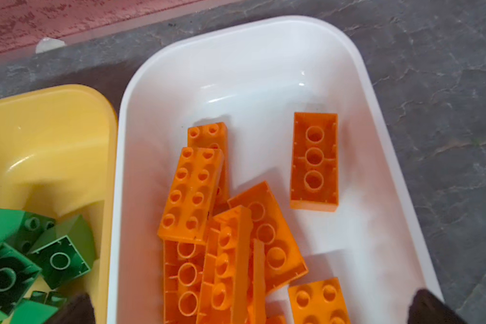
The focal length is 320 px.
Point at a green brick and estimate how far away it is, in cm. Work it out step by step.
Position in the image: (61, 252)
Edges: (50, 228), (79, 276)
Span in pixels = √((79 - 50)² + (276 - 228)²) = 56 px
Real span ≈ 3.9 cm
Depth = focal length · real span / span in pixels = 320 · 3.9 / 56 = 22.3 cm
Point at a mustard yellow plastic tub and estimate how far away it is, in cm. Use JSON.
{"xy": [23, 152], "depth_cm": 28.8}
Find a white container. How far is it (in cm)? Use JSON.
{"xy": [240, 76], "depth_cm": 26.4}
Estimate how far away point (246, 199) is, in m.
0.23
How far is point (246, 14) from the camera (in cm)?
32.4
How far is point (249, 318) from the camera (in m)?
0.19
